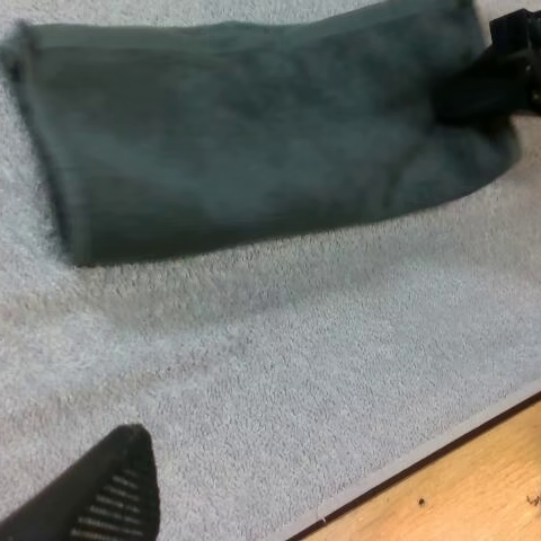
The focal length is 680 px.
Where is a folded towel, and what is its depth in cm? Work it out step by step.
Location: (254, 125)
Opposite edges: (32, 145), (488, 118)
Size in pixels = sqrt((488 - 32)^2 + (145 - 118)^2) = 457 px
Actual size ≈ 27.9 cm
Distance = focal length * actual size / size in pixels = 680 * 27.9 / 457 = 41.5 cm
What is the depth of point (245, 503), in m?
0.34
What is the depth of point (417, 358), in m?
0.41
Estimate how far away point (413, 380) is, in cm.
40.8
